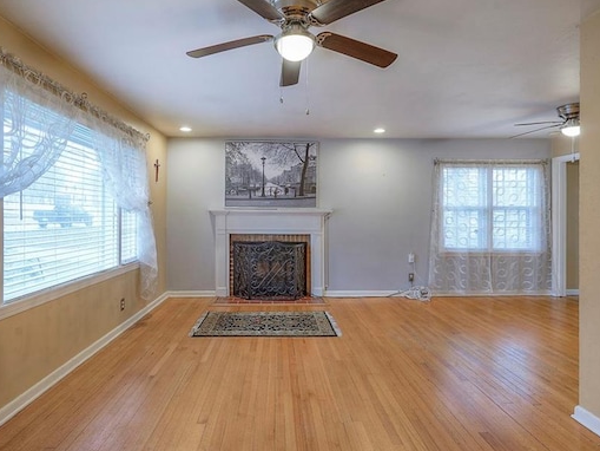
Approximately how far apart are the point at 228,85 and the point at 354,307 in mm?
3049

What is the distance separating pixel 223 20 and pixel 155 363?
2506mm

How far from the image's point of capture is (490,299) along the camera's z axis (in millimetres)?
4913

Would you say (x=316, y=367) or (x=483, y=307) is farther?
(x=483, y=307)

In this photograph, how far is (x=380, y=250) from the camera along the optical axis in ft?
16.5

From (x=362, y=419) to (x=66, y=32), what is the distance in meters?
2.93

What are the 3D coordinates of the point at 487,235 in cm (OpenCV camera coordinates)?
(272, 15, 503)

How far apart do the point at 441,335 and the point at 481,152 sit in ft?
9.80

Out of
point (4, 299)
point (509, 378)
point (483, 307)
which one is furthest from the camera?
point (483, 307)

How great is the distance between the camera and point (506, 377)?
2548 millimetres

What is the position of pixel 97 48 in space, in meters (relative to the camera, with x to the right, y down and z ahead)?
(-1.37, -1.19, 2.24)

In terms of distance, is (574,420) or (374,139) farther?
(374,139)

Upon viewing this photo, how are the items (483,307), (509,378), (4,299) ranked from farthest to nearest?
(483,307) → (509,378) → (4,299)

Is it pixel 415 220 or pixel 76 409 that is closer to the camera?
pixel 76 409

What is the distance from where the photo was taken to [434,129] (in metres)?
4.48

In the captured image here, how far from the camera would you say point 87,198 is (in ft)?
9.17

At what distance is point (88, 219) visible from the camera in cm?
283

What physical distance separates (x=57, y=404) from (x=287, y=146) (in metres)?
3.83

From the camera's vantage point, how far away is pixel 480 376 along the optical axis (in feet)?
8.39

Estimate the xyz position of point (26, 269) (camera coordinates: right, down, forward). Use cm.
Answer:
(-177, 29, 211)

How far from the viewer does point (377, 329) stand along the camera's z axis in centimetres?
354

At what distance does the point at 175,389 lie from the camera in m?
2.26

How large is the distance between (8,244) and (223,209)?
9.54ft
